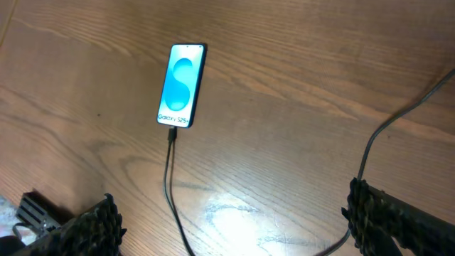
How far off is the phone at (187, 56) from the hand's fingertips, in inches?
15.1 inches
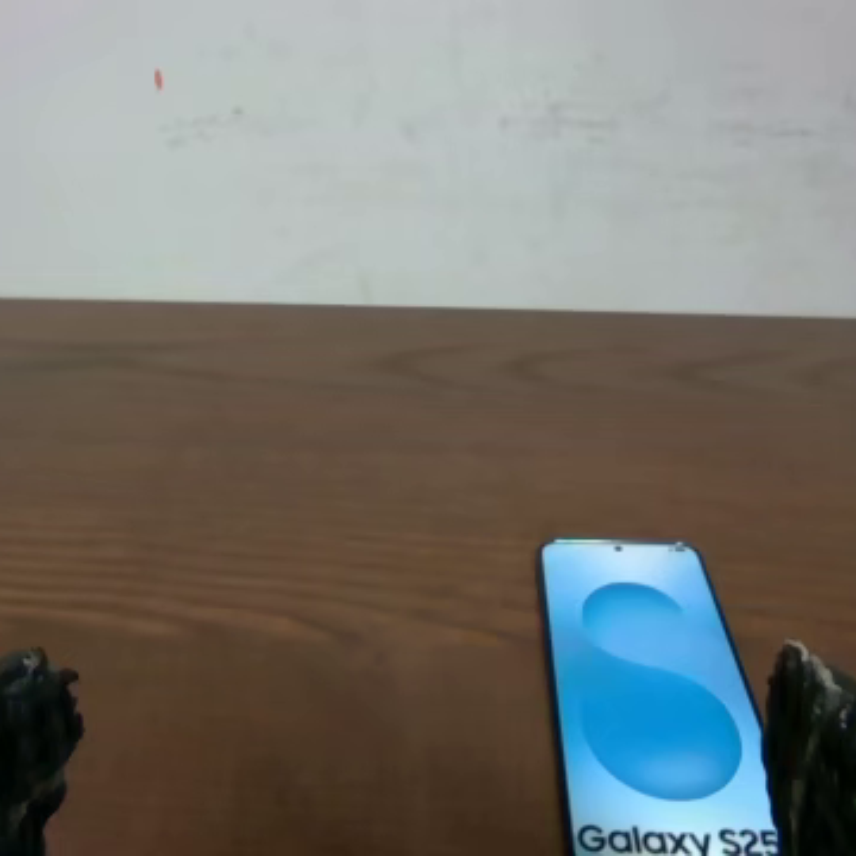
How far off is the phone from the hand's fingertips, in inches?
8.5 inches
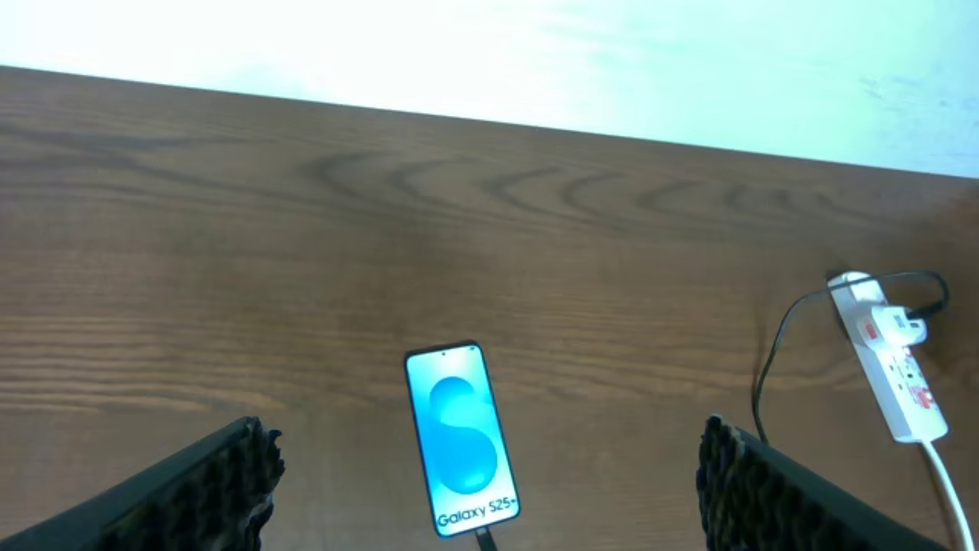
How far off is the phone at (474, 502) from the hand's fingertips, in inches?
14.2 inches
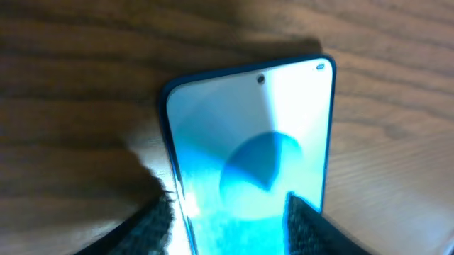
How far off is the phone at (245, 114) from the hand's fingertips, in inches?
1.6 inches
